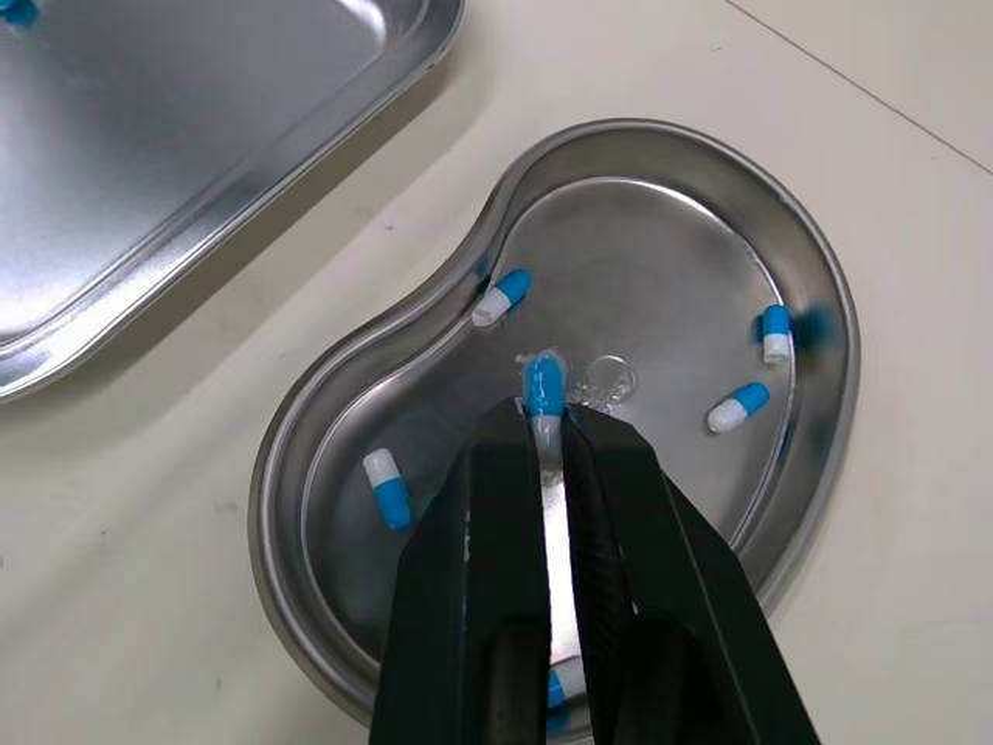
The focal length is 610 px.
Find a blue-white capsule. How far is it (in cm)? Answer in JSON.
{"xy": [380, 466], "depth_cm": 15.4}
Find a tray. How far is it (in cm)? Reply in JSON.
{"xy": [653, 236], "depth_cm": 19.6}
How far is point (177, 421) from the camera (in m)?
0.159
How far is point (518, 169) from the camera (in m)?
0.171
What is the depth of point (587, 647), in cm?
7.6
